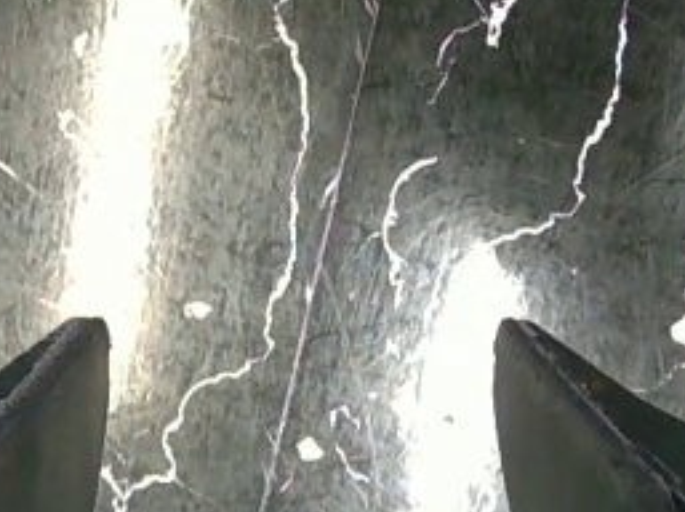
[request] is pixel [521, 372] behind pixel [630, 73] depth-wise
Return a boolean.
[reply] false
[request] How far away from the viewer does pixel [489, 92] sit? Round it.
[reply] 0.25 m
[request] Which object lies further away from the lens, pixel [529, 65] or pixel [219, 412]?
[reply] pixel [219, 412]
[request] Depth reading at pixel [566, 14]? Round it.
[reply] 0.24 m
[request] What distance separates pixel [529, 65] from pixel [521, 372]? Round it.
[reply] 0.13 m
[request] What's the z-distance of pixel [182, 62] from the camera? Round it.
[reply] 0.26 m
